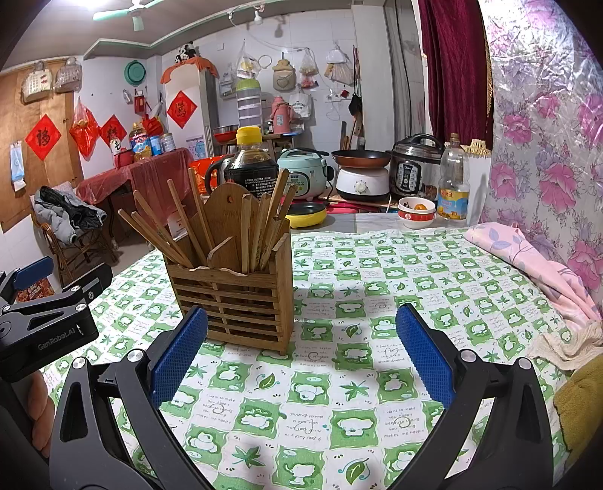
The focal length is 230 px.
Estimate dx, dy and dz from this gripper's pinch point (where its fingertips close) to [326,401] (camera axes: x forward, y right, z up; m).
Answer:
(0.066, 0.024, -0.128)

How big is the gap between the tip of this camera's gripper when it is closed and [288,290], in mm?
141

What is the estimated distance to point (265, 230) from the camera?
7.46 inches

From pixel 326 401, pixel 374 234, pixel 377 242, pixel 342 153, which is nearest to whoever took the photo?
pixel 326 401

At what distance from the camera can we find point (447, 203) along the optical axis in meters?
0.612

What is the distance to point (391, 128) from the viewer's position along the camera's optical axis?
1.942m

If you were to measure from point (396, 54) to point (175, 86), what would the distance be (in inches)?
91.99

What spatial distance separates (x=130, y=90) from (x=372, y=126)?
9.558 ft

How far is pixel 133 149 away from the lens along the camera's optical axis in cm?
136.2

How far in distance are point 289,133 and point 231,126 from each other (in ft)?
1.842

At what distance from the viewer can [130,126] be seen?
1.998 m

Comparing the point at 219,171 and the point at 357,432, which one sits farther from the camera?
the point at 219,171

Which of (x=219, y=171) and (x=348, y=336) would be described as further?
(x=219, y=171)

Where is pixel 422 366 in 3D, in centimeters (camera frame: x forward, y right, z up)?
(6.7, 4.3, -4.5)

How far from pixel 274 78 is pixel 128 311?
8.120 feet

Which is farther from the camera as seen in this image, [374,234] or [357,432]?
[374,234]

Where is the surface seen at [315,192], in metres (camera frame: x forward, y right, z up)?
(0.961, 0.057, 0.207)

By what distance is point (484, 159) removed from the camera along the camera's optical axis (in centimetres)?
57.9

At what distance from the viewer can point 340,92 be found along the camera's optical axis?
2.006m

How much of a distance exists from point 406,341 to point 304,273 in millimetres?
357

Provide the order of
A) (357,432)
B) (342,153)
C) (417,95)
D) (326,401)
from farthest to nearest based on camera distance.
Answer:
1. (417,95)
2. (342,153)
3. (326,401)
4. (357,432)

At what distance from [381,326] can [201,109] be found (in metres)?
2.544

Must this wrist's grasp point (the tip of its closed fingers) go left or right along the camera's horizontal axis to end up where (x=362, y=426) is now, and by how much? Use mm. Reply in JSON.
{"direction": "right", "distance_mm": 56}

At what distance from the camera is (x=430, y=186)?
80.1cm

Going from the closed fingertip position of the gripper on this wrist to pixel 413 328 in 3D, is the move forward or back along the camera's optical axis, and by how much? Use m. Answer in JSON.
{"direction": "back", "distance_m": 0.050}

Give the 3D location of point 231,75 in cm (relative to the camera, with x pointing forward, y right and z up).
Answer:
(202.9, -78.4, 184.9)

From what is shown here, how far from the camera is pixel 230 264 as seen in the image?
26.2 centimetres
